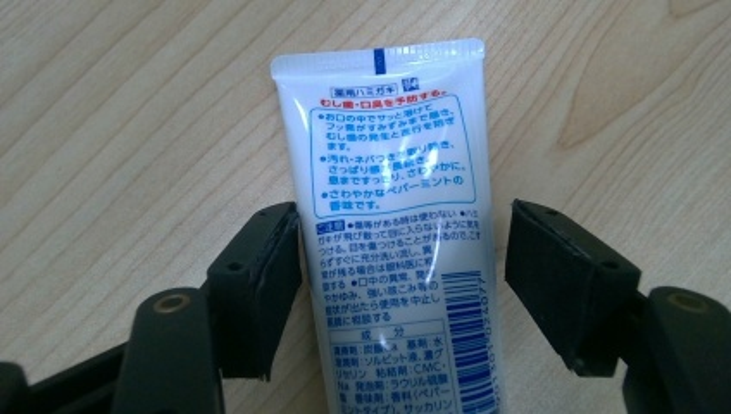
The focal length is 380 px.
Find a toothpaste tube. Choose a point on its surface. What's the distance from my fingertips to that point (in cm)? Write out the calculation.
Where the fingertips would meet: at (397, 232), depth ≈ 11.4 cm
Toothpaste tube: at (385, 106), depth ≈ 9.1 cm
Forward = object depth − fingertip depth = 9.1 − 11.4 = -2.3 cm
Right of the fingertips ≈ -0.5 cm
Down from the fingertips ≈ -3.2 cm
Straight-line distance = √(forward² + right² + down²) = √((-2.3)² + (-0.5)² + (-3.2)²) = 4.0 cm
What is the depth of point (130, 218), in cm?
11.1
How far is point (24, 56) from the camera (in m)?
0.113
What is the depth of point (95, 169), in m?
0.112
